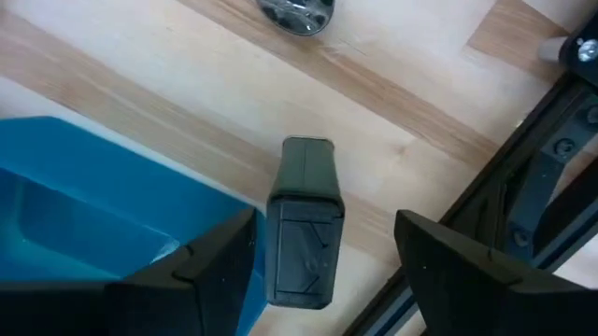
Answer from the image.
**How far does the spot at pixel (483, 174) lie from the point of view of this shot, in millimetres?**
Approximately 192 mm

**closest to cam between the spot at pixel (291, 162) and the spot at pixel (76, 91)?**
The spot at pixel (291, 162)

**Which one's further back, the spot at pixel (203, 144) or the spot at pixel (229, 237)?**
The spot at pixel (203, 144)

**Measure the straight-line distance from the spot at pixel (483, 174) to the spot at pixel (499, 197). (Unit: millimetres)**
Approximately 24 mm

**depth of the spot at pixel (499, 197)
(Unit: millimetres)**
Approximately 173 mm

